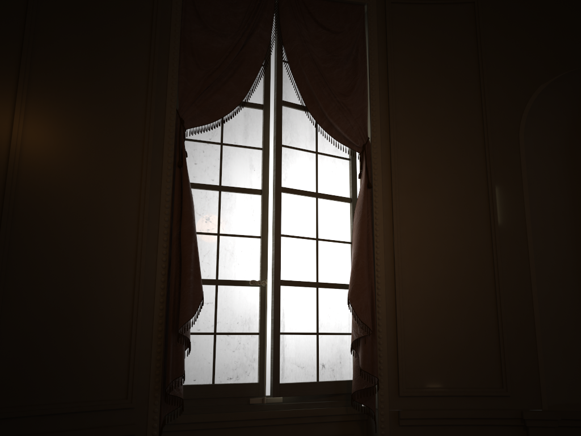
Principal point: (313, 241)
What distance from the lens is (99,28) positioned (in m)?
2.86

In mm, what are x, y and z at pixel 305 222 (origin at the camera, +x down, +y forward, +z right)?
(-124, 3395, -55)

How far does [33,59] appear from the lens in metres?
2.60

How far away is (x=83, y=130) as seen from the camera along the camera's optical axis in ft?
8.90

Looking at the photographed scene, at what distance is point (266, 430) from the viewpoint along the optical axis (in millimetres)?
3127

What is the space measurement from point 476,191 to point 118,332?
241 cm

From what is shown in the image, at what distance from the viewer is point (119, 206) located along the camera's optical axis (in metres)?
2.76

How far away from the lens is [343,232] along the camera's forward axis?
3.54 meters

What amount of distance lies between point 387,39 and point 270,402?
103 inches

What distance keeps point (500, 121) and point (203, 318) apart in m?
2.40

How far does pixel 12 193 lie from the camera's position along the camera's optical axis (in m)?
2.42

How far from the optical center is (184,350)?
9.07 ft

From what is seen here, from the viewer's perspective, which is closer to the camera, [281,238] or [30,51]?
[30,51]

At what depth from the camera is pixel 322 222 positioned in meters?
3.46

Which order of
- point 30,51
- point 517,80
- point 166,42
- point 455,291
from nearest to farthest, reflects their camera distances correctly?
1. point 30,51
2. point 166,42
3. point 455,291
4. point 517,80

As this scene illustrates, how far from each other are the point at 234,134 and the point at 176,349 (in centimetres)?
150

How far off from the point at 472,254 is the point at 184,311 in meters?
1.89

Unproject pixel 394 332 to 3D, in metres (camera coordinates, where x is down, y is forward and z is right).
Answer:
(0.59, 3.22, 0.52)

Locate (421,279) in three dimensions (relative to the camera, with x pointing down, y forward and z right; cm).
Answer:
(25, 331, 71)

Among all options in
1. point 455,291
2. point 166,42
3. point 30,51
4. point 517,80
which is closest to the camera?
point 30,51

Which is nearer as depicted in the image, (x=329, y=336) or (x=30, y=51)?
(x=30, y=51)

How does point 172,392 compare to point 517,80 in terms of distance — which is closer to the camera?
point 172,392

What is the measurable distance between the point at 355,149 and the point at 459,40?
3.75 ft
